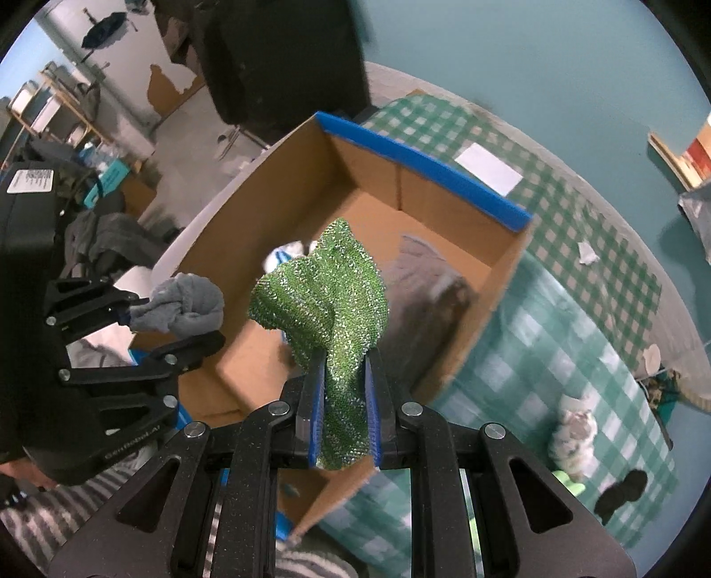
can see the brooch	no
green checked cloth (x, y)	(556,311)
range delta the point at (489,300) minus the point at (154,410)	3.0 in
white card pixel	(489,169)
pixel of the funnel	not in frame
the point at (519,202) camera depth	24.1 in
Euclidean distance the sparkly green scrub cloth at pixel (325,289) to the point at (352,114)	47.6 in
